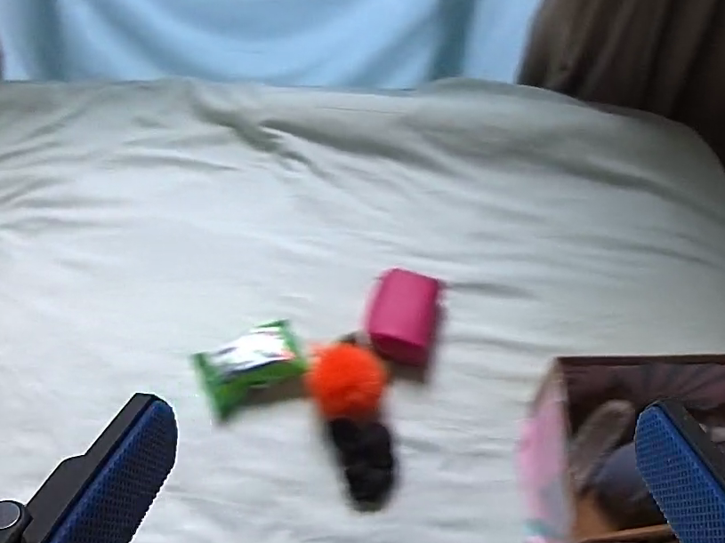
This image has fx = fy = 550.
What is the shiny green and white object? A small packet
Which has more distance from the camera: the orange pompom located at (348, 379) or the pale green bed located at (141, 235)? It's the pale green bed.
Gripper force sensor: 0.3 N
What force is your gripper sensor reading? 0.3 N
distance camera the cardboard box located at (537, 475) It's about 46 centimeters away.
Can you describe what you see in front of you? I see a pale sheet with a few small items near its middle: a shiny green and white packet, a bright pink block-like object, a fluffy orange ball and something black and bunched up. An open box with some things inside is at the lower right, and there is light blue fabric in the background.
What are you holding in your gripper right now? Nothing
